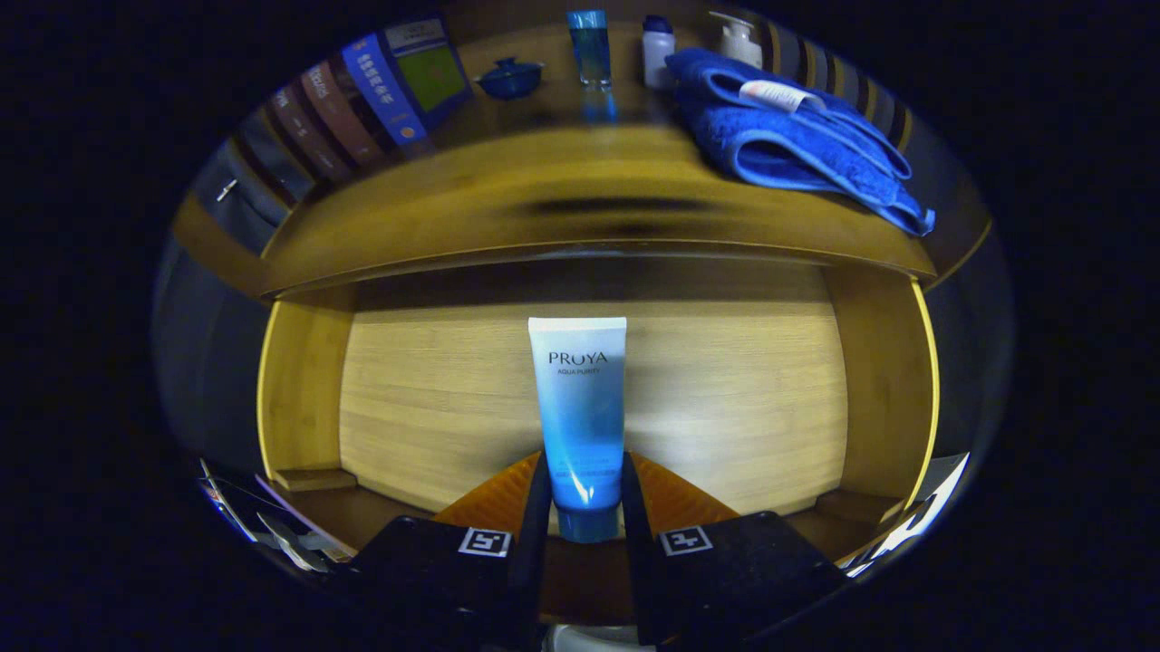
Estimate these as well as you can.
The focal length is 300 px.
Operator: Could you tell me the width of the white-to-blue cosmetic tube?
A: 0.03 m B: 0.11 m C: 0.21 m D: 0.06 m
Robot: A
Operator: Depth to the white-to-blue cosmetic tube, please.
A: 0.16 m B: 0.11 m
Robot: B
